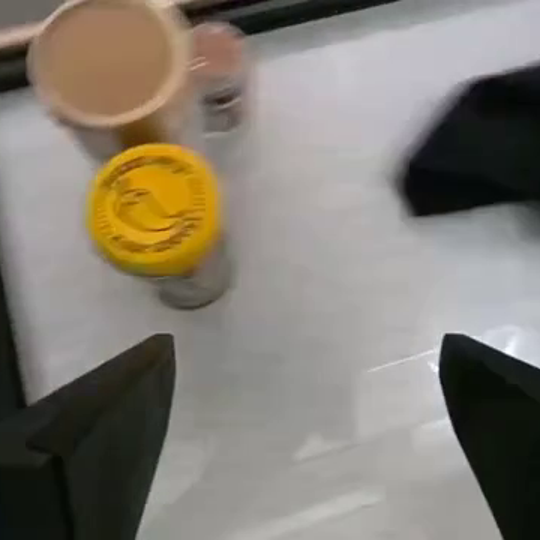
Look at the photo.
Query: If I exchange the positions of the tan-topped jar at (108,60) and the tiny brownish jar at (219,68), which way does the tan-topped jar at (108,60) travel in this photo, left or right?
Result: right
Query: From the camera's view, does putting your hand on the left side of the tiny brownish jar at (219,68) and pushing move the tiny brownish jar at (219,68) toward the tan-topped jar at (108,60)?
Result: no
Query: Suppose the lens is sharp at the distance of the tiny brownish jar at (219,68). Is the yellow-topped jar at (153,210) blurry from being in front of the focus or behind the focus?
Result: in front of the focus
